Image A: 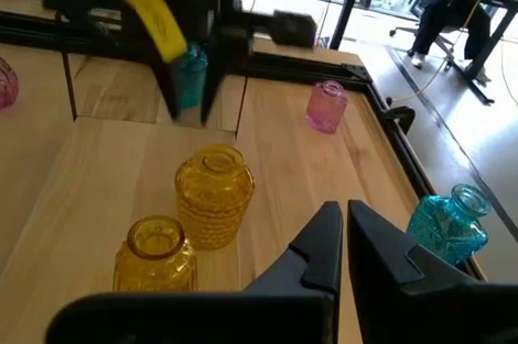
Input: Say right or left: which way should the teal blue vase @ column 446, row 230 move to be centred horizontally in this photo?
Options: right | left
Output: left
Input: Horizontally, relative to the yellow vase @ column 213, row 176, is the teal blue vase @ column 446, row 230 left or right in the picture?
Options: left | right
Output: right
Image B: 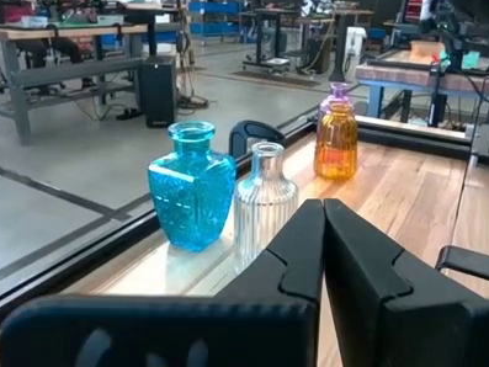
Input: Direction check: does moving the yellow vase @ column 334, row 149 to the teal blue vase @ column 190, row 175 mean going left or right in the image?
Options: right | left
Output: left
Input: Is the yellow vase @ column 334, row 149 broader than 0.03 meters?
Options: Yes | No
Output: Yes
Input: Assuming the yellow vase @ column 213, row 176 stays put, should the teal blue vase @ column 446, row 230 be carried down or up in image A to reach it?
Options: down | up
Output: up
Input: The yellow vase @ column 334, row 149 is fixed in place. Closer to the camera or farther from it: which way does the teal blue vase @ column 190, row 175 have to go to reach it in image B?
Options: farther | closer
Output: farther
